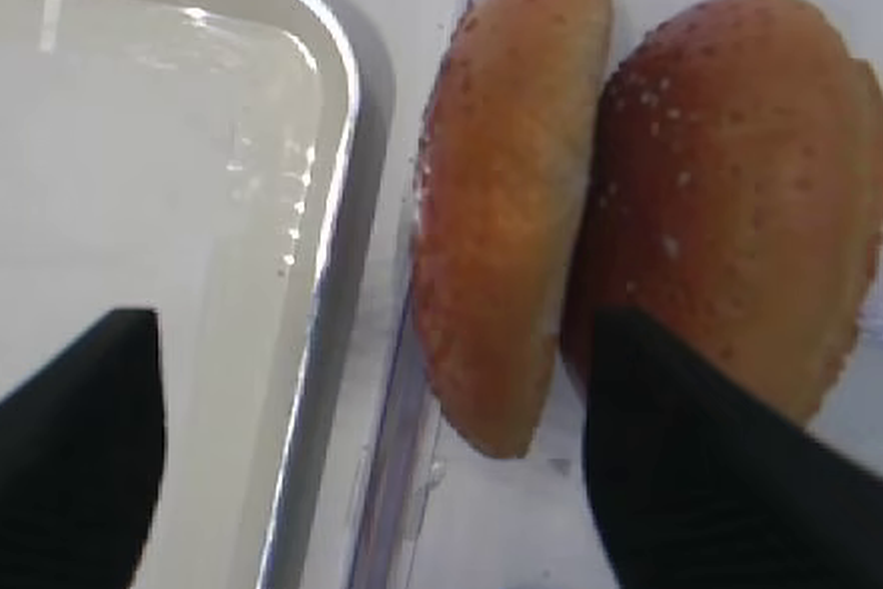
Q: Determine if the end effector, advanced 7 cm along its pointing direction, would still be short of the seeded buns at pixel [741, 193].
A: no
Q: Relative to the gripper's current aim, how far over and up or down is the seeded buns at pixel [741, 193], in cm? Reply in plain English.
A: Go 5.5 cm to the right and 1.1 cm up.
